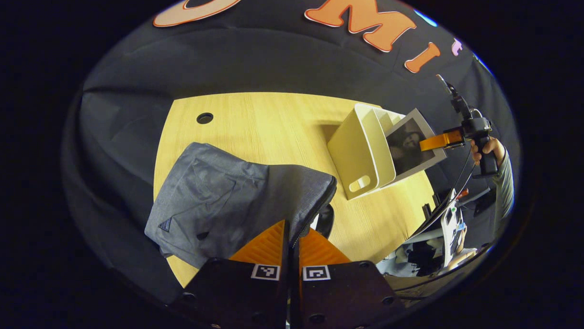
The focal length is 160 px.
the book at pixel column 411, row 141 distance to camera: 12.9 in
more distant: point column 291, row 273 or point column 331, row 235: point column 331, row 235
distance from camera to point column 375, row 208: 18.0 in
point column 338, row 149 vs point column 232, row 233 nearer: point column 232, row 233
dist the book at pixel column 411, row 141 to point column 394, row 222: 13.9 in
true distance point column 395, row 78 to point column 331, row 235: 33.4 in
